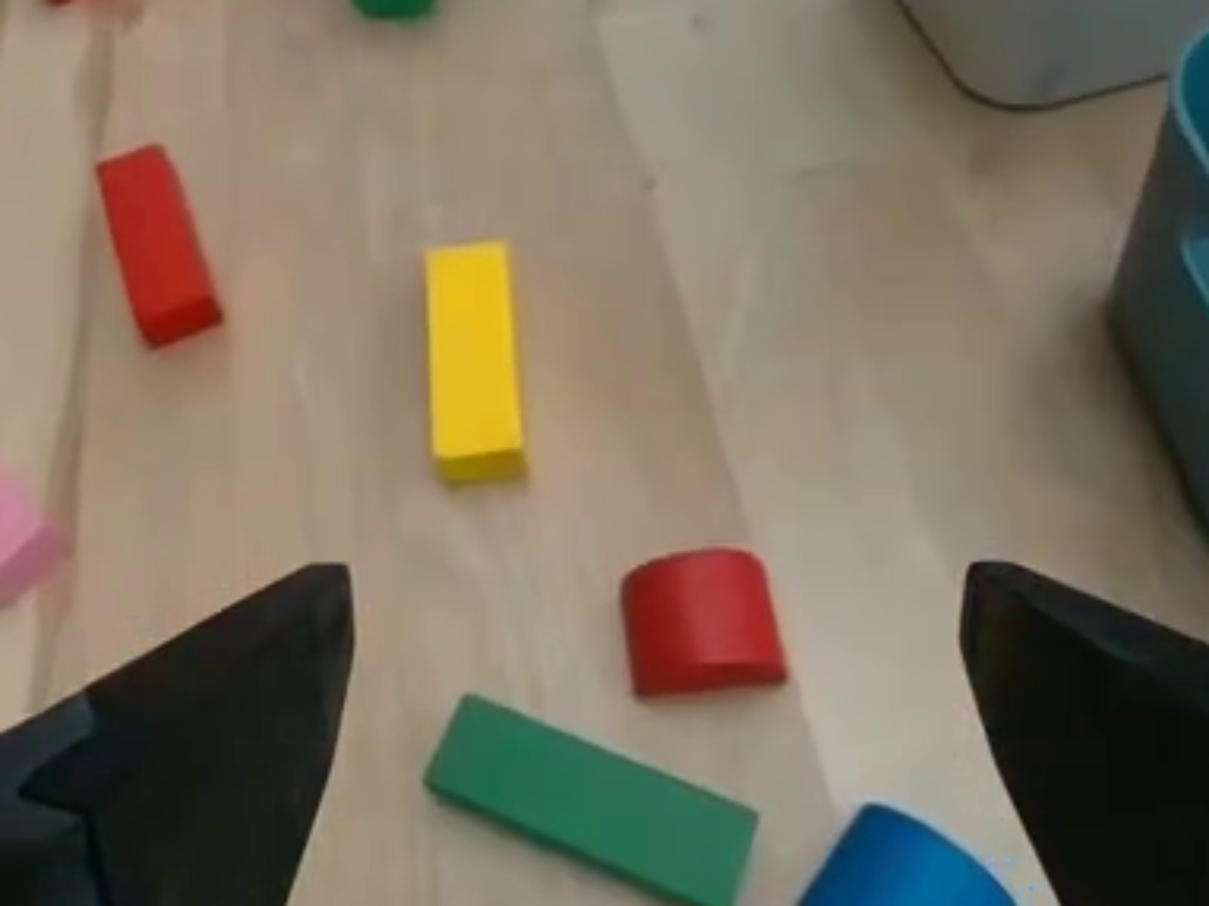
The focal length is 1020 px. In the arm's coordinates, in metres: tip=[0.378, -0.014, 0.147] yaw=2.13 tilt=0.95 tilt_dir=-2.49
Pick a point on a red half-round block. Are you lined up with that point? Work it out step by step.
Red half-round block: at (705, 623)
Going straight down, the gripper lands at: (679, 853)
Offset right in the picture ≈ 0.009 m
Offset up in the picture ≈ 0.050 m
Picture right, in the arm's axes = (cos(yaw), sin(yaw)) = (cos(2.13), sin(2.13)) = (-0.531, 0.848)
Picture up, in the arm's axes = (-sin(yaw), cos(yaw)) = (-0.848, -0.531)
Move = offset right * picture right + offset up * picture up = 0.009 * (-0.531, 0.848) + 0.050 * (-0.848, -0.531) = (-0.047, -0.019) m
Goal = tip + move = (0.378, -0.014) + (-0.047, -0.019) = (0.331, -0.033) m
Distance to move = sqrt((-0.047)^2 + (-0.019)^2) = 0.051 m
Lined up (within 0.02 m)? 0.051 >= 0.02, so no
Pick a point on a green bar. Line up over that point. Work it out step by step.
Green bar: at (588, 800)
Going straight down, the gripper lands at: (679, 853)
Offset right in the picture ≈ -0.020 m
Offset up in the picture ≈ 0.011 m
Picture right, in the arm's axes = (cos(yaw), sin(yaw)) = (cos(2.13), sin(2.13)) = (-0.531, 0.848)
Picture up, in the arm's axes = (-sin(yaw), cos(yaw)) = (-0.848, -0.531)
Move = offset right * picture right + offset up * picture up = -0.020 * (-0.531, 0.848) + 0.011 * (-0.848, -0.531) = (0.001, -0.023) m
Goal = tip + move = (0.378, -0.014) + (0.001, -0.023) = (0.379, -0.037) m
Distance to move = sqrt(0.001^2 + (-0.023)^2) = 0.023 m
Lined up to begin with (within 0.02 m)? 0.023 >= 0.02, so no
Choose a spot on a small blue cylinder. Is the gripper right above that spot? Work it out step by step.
Small blue cylinder: at (907, 891)
Going straight down, the gripper lands at: (679, 853)
Offset right in the picture ≈ 0.046 m
Offset up in the picture ≈ -0.009 m
Picture right, in the arm's axes = (cos(yaw), sin(yaw)) = (cos(2.13), sin(2.13)) = (-0.531, 0.848)
Picture up, in the arm's axes = (-sin(yaw), cos(yaw)) = (-0.848, -0.531)
Move = offset right * picture right + offset up * picture up = 0.046 * (-0.531, 0.848) + (-0.009) * (-0.848, -0.531) = (-0.017, 0.044) m
Goal = tip + move = (0.378, -0.014) + (-0.017, 0.044) = (0.361, 0.030) m
Distance to move = sqrt((-0.017)^2 + 0.044^2) = 0.047 m
Lined up (within 0.02 m)? 0.047 >= 0.02, so no
